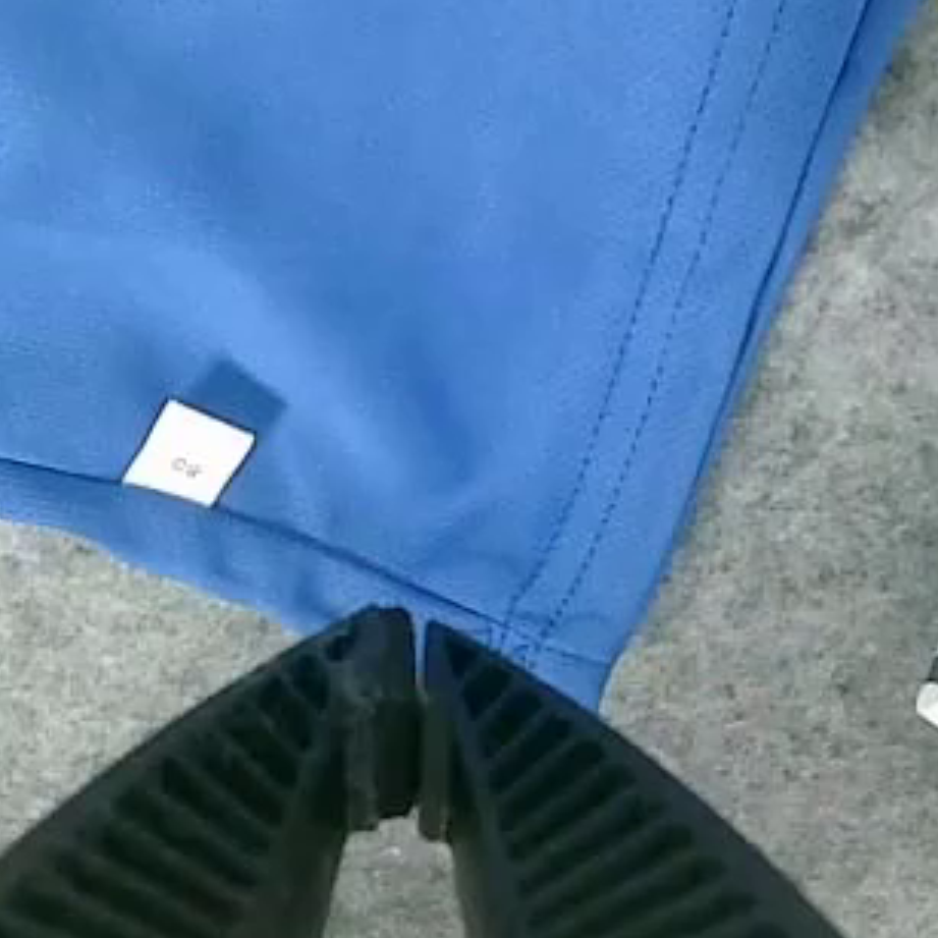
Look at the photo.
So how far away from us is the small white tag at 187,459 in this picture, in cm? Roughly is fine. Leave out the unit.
21
